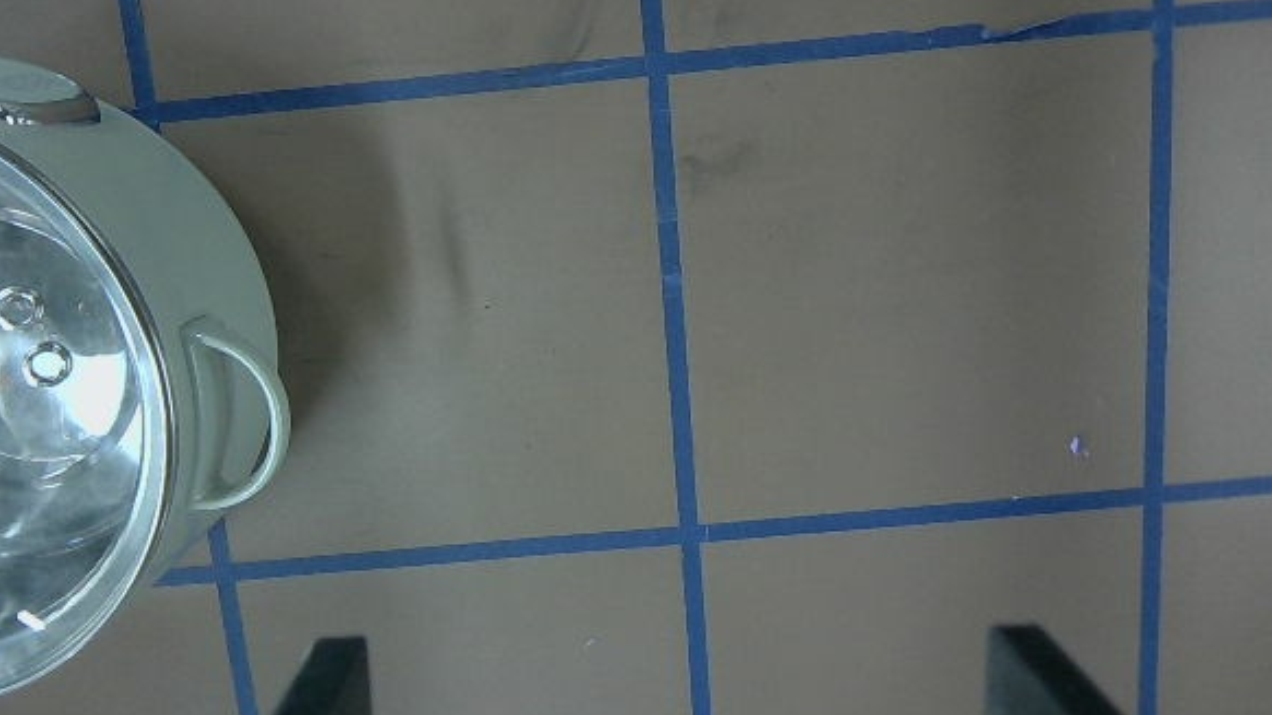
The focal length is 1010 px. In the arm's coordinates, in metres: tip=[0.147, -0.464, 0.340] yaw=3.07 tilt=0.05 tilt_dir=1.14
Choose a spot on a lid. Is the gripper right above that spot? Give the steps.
Lid: pixel (29, 420)
Going straight down, the gripper lands at: (634, 296)
Error right in the picture ≈ -0.272 m
Error up in the picture ≈ -0.042 m
Picture right, in the arm's axes = (cos(yaw), sin(yaw)) = (cos(3.07), sin(3.07)) = (-0.997, 0.072)
Picture up, in the arm's axes = (-sin(yaw), cos(yaw)) = (-0.072, -0.997)
Move = error right × picture right + error up × picture up = -0.272 × (-0.997, 0.072) + (-0.042) × (-0.072, -0.997) = (0.274, 0.022) m
Goal = tip + move = (0.147, -0.464) + (0.274, 0.022) = (0.421, -0.442) m
Distance to move = √(0.274² + 0.022²) = 0.275 m
Lined up (within 0.02 m)? 0.275 ≥ 0.02, so no
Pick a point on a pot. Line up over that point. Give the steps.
Pot: pixel (88, 392)
Going straight down, the gripper lands at: (634, 296)
Error right in the picture ≈ -0.248 m
Error up in the picture ≈ -0.031 m
Picture right, in the arm's axes = (cos(yaw), sin(yaw)) = (cos(3.07), sin(3.07)) = (-0.997, 0.072)
Picture up, in the arm's axes = (-sin(yaw), cos(yaw)) = (-0.072, -0.997)
Move = error right × picture right + error up × picture up = -0.248 × (-0.997, 0.072) + (-0.031) × (-0.072, -0.997) = (0.249, 0.013) m
Goal = tip + move = (0.147, -0.464) + (0.249, 0.013) = (0.396, -0.451) m
Distance to move = √(0.249² + 0.013²) = 0.249 m
Already lined up (within 0.02 m)? 0.249 ≥ 0.02, so no
